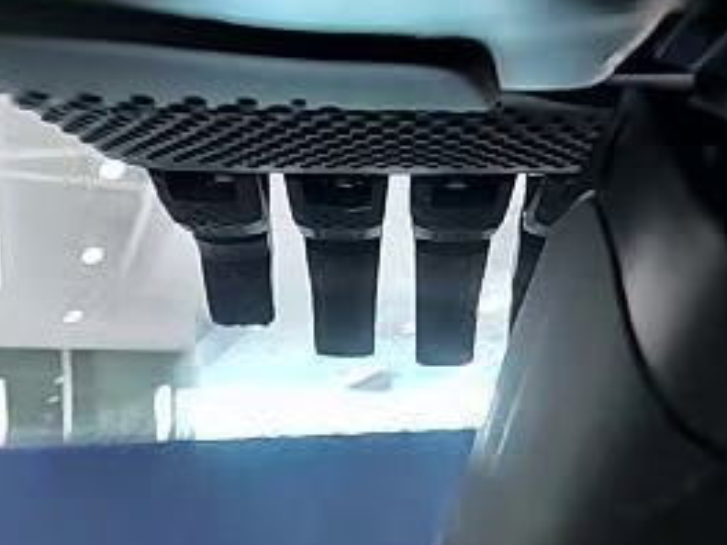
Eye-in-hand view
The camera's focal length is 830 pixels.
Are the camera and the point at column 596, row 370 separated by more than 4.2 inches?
No.
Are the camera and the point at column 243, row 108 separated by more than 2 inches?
Yes.
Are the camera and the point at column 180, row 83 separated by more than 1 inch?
Yes.
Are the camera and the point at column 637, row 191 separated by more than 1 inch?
Yes.
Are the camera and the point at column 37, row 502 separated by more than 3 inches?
Yes.
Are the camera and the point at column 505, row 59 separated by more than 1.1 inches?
Yes.
